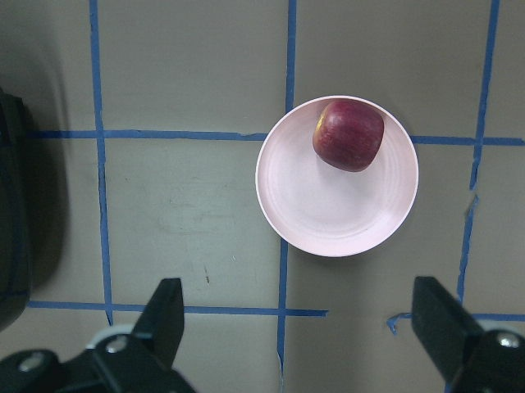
sideways alignment to the plate located at (328, 205) ... 57 mm to the right
distance camera to the plate located at (328, 205) ... 493 mm
